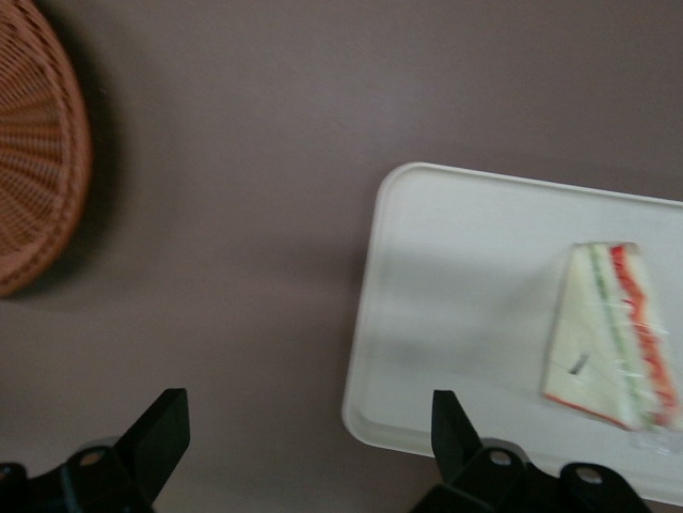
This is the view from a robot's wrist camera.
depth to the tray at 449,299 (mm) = 367
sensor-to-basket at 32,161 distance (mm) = 371
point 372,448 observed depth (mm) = 408
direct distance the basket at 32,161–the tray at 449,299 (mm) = 395
